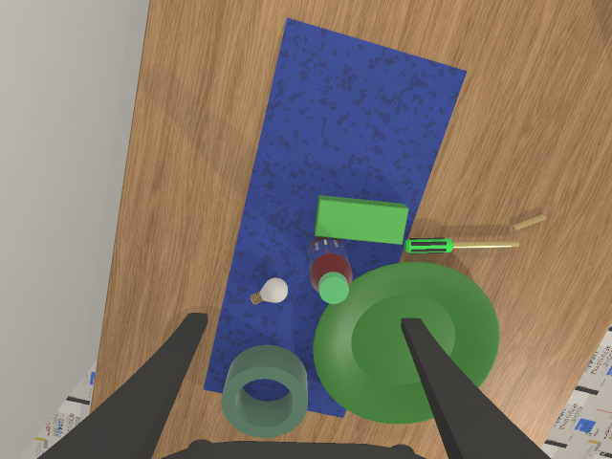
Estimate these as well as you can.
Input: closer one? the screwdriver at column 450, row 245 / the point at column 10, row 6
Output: The screwdriver at column 450, row 245.
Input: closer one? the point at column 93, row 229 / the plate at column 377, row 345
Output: The plate at column 377, row 345.
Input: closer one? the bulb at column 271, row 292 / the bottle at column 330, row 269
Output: The bottle.
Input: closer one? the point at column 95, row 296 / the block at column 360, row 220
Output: The block at column 360, row 220.
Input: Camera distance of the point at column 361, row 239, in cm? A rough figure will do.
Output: Roughly 47 centimeters.
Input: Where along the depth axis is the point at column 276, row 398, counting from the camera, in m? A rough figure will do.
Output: Roughly 0.57 meters.
